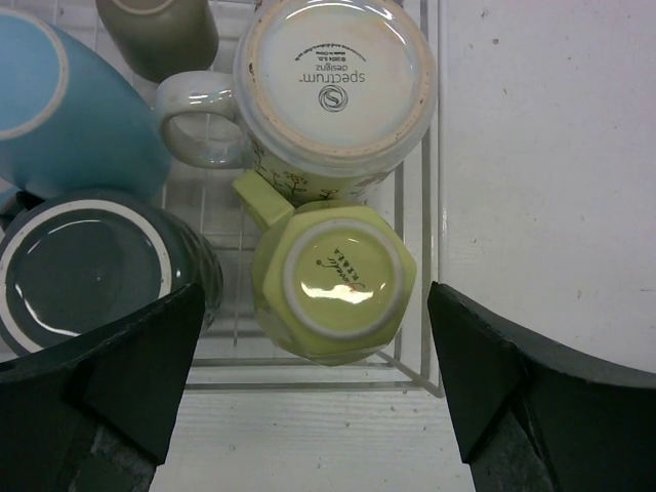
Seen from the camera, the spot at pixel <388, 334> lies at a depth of 17 centimeters.
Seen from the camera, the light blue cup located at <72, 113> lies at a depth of 17 centimeters.
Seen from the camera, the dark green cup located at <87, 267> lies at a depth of 17 centimeters.
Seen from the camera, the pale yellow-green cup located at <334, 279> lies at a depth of 16 centimeters.
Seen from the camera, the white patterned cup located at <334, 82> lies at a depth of 16 centimeters.
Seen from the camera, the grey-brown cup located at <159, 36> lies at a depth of 23 centimeters.
